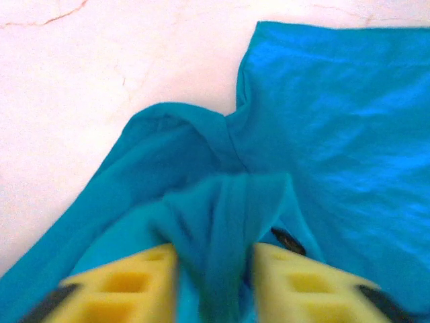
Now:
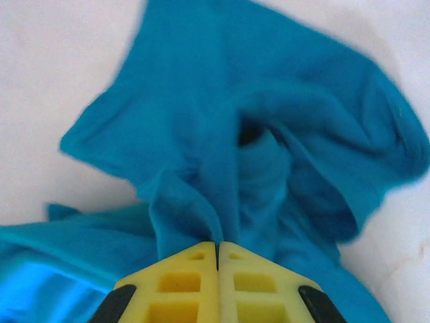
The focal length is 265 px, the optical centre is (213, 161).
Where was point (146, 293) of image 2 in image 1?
on the gripper
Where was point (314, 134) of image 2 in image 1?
out of view
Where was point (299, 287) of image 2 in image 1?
on the gripper
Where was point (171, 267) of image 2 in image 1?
on the gripper
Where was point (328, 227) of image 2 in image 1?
out of view
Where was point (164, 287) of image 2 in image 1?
on the gripper
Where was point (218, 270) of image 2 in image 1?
on the gripper
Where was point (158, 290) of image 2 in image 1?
on the gripper
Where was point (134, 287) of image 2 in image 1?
on the gripper
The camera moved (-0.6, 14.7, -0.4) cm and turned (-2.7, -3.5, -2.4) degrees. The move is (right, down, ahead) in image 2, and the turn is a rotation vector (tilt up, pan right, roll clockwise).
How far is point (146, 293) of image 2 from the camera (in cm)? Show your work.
Same point in image 1: it moves with the camera, so can't triangulate
Depth ≈ 6.1 cm
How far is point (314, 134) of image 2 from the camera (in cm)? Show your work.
Same point in image 1: out of view, so can't triangulate
Depth ≈ 18.6 cm
